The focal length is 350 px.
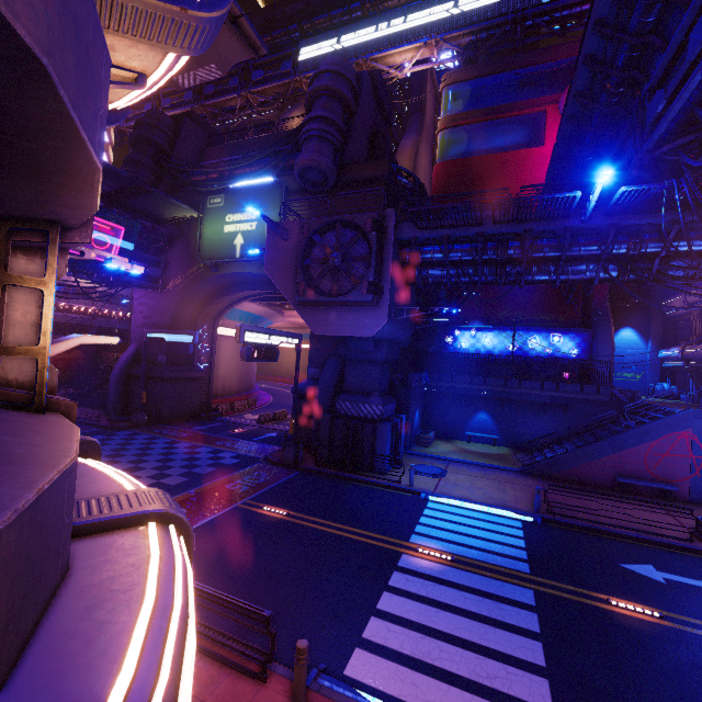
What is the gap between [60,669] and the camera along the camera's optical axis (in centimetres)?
142

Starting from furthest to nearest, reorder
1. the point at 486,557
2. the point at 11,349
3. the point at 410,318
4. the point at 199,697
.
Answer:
1. the point at 410,318
2. the point at 486,557
3. the point at 199,697
4. the point at 11,349

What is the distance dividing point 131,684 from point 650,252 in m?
19.3

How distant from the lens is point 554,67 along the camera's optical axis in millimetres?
33562

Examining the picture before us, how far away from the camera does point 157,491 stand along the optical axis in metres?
3.02

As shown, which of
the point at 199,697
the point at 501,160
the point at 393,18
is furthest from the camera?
the point at 393,18

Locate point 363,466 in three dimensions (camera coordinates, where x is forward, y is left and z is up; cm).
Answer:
(1912, -69, -631)

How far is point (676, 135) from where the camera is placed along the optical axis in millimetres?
11797

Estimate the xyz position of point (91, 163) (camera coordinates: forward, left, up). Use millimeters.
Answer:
(1990, 1471, 1060)

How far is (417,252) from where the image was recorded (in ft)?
58.5

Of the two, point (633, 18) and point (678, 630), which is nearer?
point (678, 630)

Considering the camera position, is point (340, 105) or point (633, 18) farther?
point (340, 105)

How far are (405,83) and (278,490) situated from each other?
6414cm

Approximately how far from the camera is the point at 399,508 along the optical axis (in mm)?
14977

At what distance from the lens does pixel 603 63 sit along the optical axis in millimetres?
14078

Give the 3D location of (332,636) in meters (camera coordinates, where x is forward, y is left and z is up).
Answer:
(7.85, 0.40, -6.39)

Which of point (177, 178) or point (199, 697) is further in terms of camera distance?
point (177, 178)

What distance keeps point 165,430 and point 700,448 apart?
32.4 meters

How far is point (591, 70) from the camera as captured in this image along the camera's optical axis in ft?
47.4

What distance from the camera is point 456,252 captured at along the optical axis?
1709cm

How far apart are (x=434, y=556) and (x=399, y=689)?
5043mm

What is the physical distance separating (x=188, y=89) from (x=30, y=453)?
64.9m

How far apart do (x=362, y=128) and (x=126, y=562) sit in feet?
91.0
